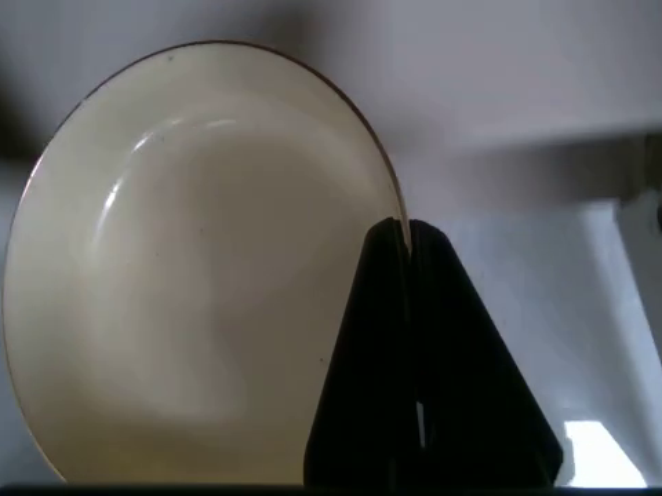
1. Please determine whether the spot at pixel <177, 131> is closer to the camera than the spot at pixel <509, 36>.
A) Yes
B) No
A
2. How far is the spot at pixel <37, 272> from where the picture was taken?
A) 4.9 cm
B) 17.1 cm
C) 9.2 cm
B
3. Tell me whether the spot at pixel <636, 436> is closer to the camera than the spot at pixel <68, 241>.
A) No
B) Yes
A
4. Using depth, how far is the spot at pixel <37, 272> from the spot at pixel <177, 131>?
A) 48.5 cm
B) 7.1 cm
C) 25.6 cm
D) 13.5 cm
B
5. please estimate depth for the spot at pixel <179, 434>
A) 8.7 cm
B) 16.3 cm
B
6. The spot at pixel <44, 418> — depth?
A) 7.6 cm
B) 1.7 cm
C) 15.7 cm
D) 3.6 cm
C
